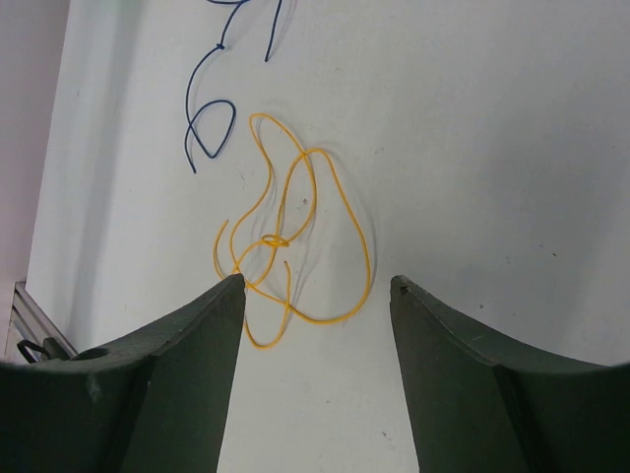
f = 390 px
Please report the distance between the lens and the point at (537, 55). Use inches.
about 6.8 inches

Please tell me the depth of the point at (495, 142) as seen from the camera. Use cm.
about 18.1 centimeters

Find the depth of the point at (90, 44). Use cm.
about 53.2 centimeters

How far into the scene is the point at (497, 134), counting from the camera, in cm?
about 18.1 centimeters

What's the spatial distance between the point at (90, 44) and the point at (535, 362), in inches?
about 25.9 inches

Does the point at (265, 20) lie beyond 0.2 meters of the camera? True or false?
true

